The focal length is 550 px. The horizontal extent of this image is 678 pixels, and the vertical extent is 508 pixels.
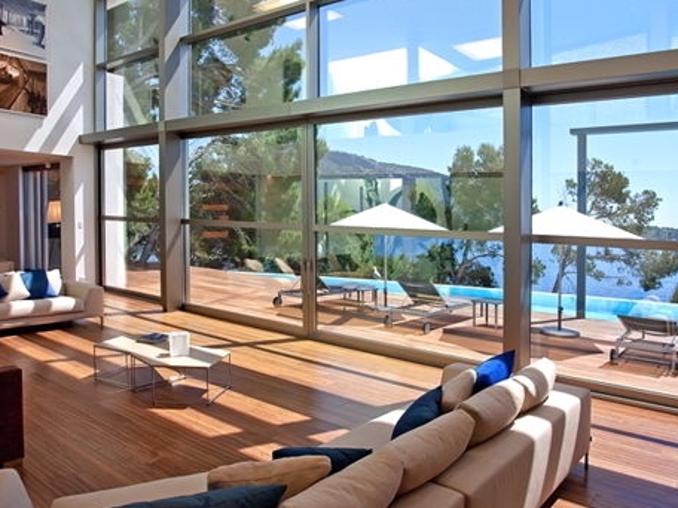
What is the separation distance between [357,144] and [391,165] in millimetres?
556

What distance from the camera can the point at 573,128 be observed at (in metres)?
4.80

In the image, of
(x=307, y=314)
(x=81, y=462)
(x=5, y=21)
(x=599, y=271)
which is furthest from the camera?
(x=5, y=21)

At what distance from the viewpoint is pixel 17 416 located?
350 cm

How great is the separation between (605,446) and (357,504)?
110 inches

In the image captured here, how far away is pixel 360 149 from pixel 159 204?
3.82m

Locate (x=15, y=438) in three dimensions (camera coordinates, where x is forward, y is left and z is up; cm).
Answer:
(349, 199, -113)

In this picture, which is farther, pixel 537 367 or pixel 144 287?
pixel 144 287

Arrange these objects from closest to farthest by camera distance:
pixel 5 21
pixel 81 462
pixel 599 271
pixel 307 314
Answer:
1. pixel 81 462
2. pixel 599 271
3. pixel 307 314
4. pixel 5 21

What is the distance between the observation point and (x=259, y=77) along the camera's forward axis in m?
7.31

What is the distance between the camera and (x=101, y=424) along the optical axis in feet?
13.9

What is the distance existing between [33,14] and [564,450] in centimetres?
983

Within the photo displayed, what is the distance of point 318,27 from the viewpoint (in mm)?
6609

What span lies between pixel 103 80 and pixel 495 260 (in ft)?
25.9

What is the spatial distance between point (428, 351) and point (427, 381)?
693 millimetres

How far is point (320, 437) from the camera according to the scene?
391 cm

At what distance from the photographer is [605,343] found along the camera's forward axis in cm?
483

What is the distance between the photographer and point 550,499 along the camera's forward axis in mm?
3068

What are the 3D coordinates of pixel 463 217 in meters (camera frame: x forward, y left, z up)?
(5.53, -1.27, 0.38)

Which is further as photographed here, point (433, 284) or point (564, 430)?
point (433, 284)

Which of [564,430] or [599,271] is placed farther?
[599,271]

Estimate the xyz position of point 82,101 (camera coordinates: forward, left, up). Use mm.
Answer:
(9672, 4502, 2695)

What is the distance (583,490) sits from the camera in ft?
10.4
